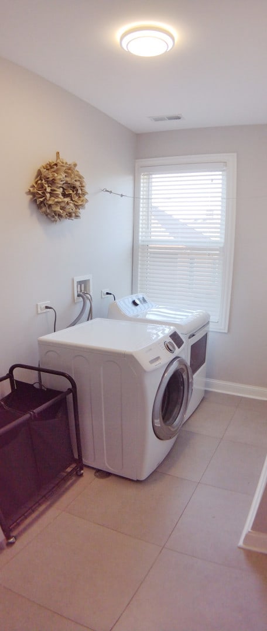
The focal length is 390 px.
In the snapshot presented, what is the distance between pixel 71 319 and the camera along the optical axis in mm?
2842

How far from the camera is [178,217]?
3531 mm

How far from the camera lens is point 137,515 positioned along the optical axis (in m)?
2.02

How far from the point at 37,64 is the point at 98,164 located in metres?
0.93

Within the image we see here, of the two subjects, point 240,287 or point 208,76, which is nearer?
point 208,76

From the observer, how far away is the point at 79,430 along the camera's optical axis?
7.61 feet

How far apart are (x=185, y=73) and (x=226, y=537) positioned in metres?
2.49

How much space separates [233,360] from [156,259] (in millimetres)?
1179

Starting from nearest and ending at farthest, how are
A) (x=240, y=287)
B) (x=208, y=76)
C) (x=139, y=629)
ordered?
(x=139, y=629), (x=208, y=76), (x=240, y=287)

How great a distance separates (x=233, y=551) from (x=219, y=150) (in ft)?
9.56

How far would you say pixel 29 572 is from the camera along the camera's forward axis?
5.46 ft

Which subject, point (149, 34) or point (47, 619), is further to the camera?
point (149, 34)

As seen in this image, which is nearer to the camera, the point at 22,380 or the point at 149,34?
the point at 149,34

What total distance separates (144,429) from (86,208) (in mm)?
1681

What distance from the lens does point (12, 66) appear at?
2100mm

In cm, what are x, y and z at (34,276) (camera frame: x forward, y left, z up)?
(241, 62, 25)

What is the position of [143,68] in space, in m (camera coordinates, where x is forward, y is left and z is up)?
(2.15, -0.05, 1.38)

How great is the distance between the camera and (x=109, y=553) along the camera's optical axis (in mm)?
1776

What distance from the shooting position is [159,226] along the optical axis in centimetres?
362

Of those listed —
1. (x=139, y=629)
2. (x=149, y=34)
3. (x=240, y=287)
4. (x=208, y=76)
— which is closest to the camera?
(x=139, y=629)

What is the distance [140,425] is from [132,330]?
2.04ft

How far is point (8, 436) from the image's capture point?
185cm

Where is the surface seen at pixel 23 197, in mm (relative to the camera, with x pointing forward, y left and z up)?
(2246, 642, 689)
